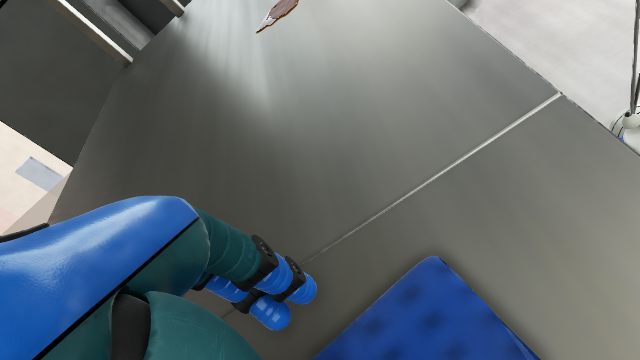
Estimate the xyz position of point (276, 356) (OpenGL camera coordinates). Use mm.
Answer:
(-23, -93, -240)

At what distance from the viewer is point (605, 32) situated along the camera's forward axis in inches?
55.36

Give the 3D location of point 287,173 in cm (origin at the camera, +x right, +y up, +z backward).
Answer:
(-2.5, 0.5, -34.3)

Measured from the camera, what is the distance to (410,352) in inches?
7.06

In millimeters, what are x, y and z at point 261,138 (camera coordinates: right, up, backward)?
(-53, 37, -407)

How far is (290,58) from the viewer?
0.477 meters

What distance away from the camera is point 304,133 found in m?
0.363

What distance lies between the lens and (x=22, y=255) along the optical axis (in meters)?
0.070

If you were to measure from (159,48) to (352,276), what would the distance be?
3.012 feet

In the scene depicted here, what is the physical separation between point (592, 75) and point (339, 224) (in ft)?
4.510

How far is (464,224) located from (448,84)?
0.107 m

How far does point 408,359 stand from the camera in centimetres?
17.8

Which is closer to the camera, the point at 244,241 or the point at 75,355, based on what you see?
the point at 75,355

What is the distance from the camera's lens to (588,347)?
0.501ft

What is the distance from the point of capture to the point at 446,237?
0.216 metres

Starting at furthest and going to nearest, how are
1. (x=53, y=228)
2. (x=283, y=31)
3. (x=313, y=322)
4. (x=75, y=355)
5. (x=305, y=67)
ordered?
(x=283, y=31)
(x=305, y=67)
(x=313, y=322)
(x=53, y=228)
(x=75, y=355)

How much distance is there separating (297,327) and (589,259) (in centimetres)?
14.3

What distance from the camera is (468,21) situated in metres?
0.310

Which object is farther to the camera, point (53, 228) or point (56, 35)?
point (56, 35)

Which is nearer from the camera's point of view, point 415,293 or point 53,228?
point 53,228

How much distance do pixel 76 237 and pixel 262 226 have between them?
239 mm

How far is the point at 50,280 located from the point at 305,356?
0.178m

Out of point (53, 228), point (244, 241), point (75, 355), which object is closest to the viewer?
point (75, 355)
